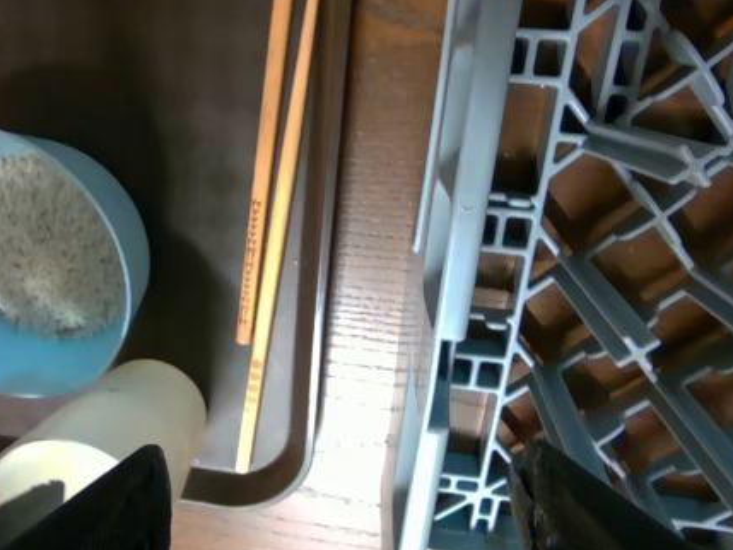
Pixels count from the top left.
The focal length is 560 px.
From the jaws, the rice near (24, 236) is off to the left as seen in the photo.
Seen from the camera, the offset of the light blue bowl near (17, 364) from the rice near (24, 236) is 5 mm to the left, 61 mm down and 3 mm forward.
